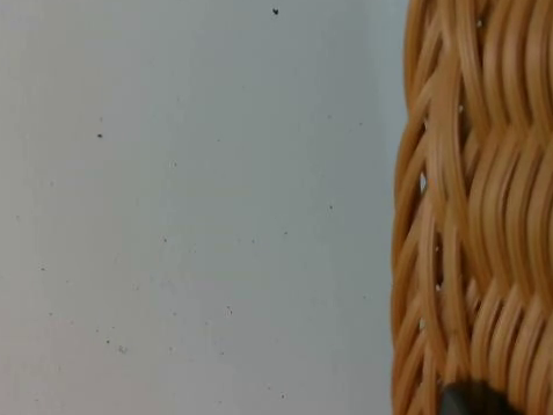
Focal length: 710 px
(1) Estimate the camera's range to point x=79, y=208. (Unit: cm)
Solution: Estimated at 26.5cm.
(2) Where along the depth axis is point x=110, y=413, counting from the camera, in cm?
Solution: I'd say 26.7cm.
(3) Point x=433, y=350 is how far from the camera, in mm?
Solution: It's roughly 127mm from the lens.
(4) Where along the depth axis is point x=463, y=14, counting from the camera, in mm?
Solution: It's 118mm away.
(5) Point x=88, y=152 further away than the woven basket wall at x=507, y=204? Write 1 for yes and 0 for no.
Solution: 1
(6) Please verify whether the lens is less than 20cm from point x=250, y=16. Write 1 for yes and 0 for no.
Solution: 0
